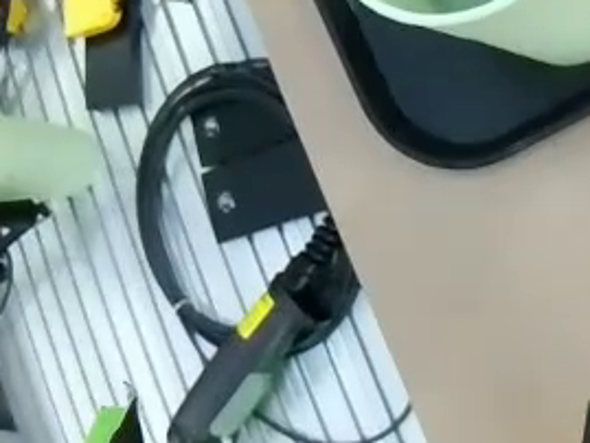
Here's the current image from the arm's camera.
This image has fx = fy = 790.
camera proximity the spot at pixel <292, 5> vs the spot at pixel <20, 174>: spot at pixel <292, 5>
the spot at pixel <459, 358> depth from viewpoint (millimeters): 391
the spot at pixel <422, 270> range from camera (millimeters): 401
the spot at pixel <169, 294> observed depth (millimeters): 672
which farther the spot at pixel <518, 253> vs the spot at pixel <235, 259>: spot at pixel <235, 259>
point-to-point distance the spot at pixel <235, 259>–the spot at pixel <292, 5> (millimeters): 263
d(the spot at pixel <518, 253>, the spot at pixel <459, 358>) (millimeters): 62
the spot at pixel <169, 294> to the spot at pixel <20, 174> dist (millimeters): 163
